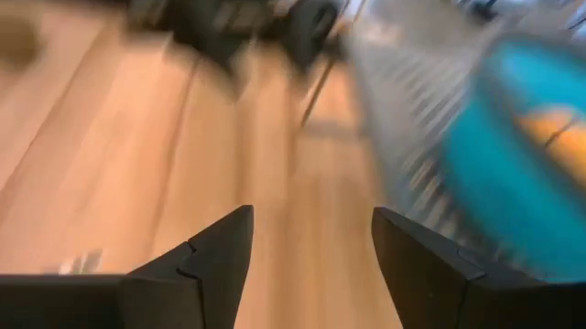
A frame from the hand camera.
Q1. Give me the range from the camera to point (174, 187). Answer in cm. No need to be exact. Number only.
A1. 32

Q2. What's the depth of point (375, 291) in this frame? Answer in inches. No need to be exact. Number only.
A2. 12

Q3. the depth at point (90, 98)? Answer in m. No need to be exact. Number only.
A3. 0.36

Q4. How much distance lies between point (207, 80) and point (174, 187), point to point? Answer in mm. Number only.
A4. 184

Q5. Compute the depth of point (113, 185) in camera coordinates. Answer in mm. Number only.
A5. 301

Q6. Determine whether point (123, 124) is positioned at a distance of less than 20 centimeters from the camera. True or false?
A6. false

